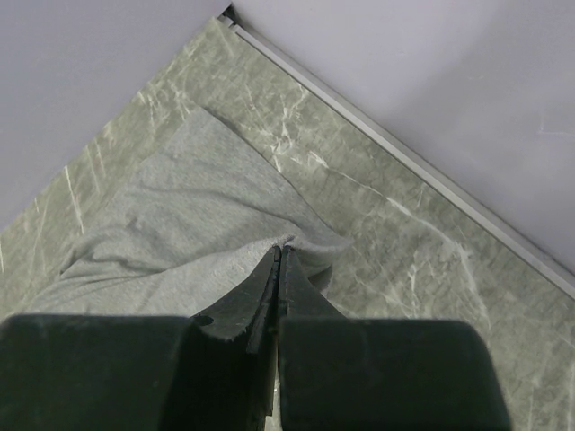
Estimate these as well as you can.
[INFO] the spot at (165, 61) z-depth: 542 millimeters
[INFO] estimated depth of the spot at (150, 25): 491 millimeters
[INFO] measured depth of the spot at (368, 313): 367 millimeters
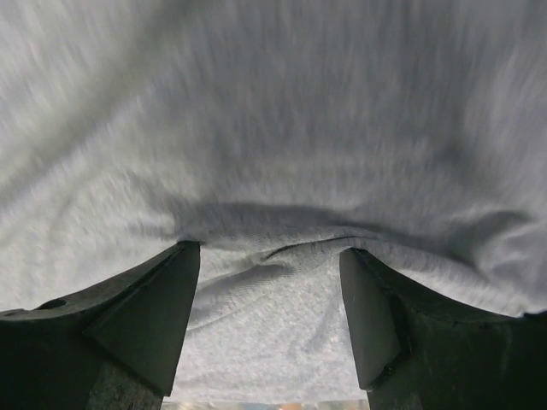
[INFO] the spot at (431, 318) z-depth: 62 millimeters
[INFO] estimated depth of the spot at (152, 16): 87 millimeters
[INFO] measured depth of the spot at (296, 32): 85 millimeters
